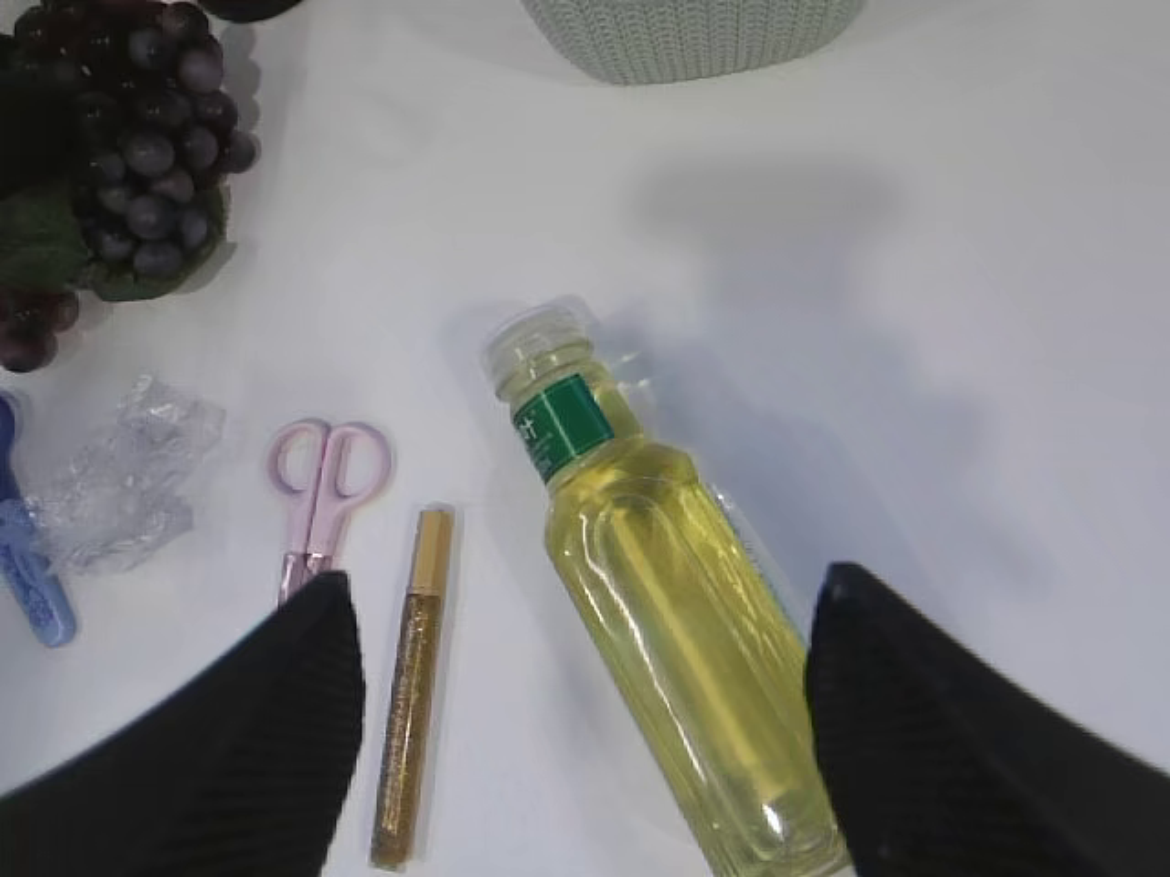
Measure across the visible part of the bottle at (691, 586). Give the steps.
True span ≈ 5.6 cm
Endpoints: (592, 638), (748, 557)
Span in pixels = √((748 - 592)² + (638 - 557)²) = 176 px
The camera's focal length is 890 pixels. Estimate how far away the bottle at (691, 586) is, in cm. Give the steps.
Distance = focal length × true span / span in pixels = 890 × 5.6 / 176 = 28.3 cm
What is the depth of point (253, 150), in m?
0.412
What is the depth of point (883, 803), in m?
0.096
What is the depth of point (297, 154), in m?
0.409
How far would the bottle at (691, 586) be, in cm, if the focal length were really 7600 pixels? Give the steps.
Distance = focal length × true span / span in pixels = 7600 × 5.6 / 176 = 241.8 cm
